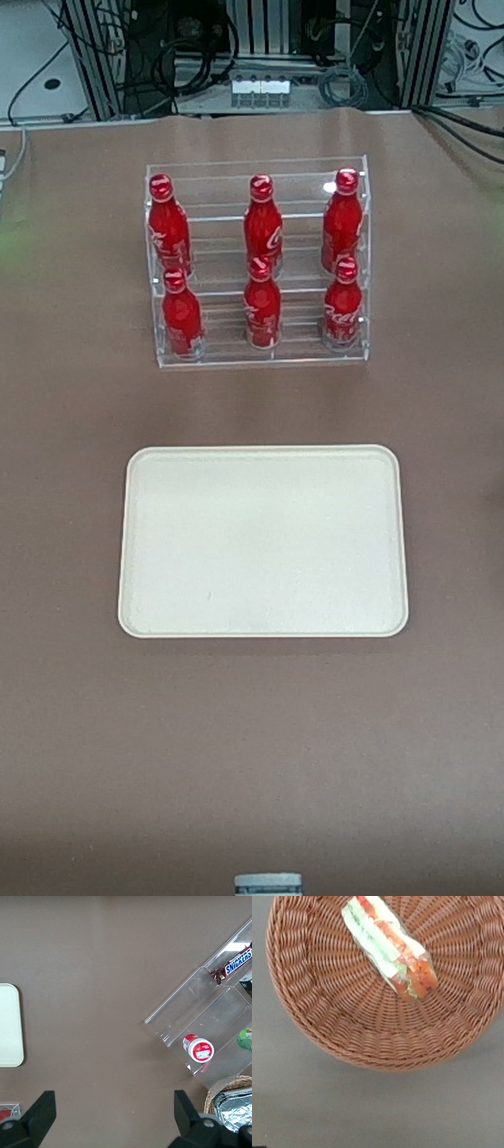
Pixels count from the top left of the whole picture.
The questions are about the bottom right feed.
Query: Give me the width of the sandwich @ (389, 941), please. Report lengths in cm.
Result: The sandwich @ (389, 941): about 5 centimeters.
